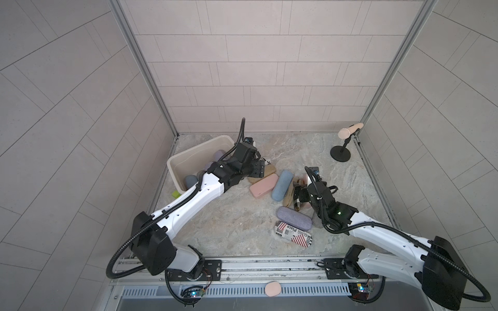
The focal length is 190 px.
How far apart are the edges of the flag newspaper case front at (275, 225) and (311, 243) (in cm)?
16.3
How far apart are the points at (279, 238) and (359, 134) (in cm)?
85.5
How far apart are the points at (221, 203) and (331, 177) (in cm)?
58.8
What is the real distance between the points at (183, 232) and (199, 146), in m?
0.387
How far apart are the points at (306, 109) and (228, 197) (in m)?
0.669
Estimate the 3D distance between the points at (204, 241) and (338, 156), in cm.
82.4
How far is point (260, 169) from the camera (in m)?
0.697
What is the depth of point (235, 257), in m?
0.780
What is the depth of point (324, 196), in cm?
58.1
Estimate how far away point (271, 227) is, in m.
0.851
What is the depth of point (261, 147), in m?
1.158
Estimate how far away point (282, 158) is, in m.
1.106
